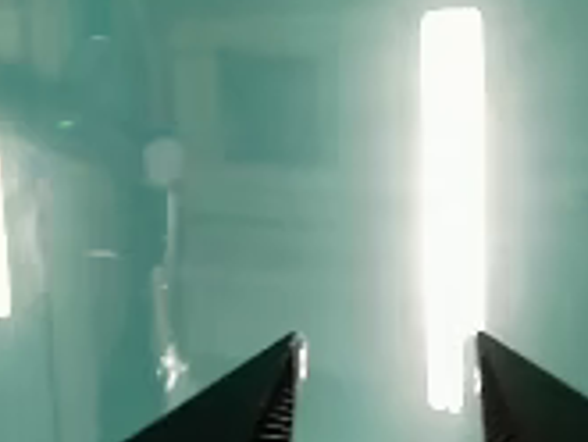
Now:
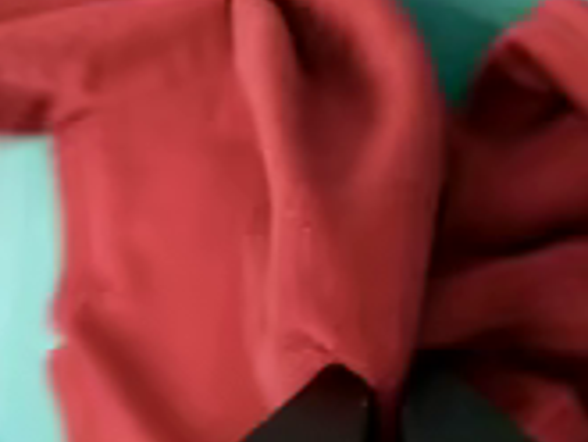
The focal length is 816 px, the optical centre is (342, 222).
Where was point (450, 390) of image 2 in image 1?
on the gripper
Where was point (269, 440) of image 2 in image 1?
on the gripper
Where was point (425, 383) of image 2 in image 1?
on the gripper
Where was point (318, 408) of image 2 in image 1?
on the gripper
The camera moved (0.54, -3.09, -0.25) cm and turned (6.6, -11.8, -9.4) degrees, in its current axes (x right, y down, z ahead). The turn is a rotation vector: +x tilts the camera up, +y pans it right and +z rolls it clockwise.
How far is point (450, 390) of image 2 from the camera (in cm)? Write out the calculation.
Match in image 1: it moves with the camera, so can't triangulate
Depth ≈ 13.0 cm
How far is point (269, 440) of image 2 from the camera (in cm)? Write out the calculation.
Match in image 1: it moves with the camera, so can't triangulate
Depth ≈ 11.5 cm
